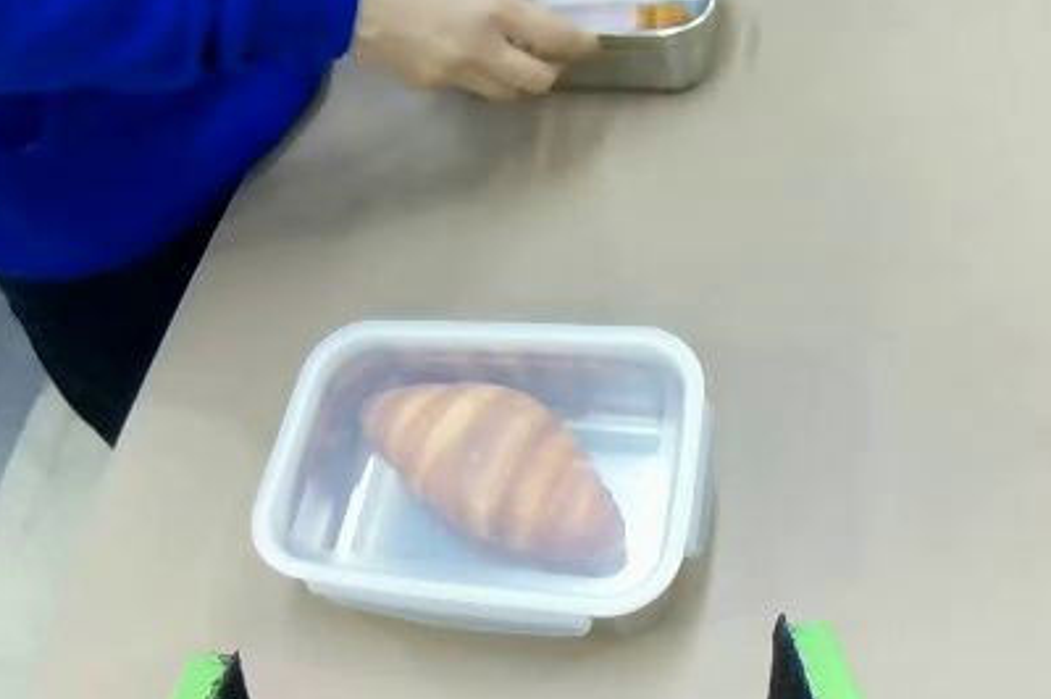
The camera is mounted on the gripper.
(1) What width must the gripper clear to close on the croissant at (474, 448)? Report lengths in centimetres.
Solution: about 6.8 cm
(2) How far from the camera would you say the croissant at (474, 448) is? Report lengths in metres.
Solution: about 0.422 m
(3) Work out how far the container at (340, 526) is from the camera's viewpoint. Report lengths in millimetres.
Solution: about 456 mm
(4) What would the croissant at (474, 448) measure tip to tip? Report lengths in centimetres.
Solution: about 12.9 cm
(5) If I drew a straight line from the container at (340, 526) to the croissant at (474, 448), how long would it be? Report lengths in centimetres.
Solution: about 8.5 cm
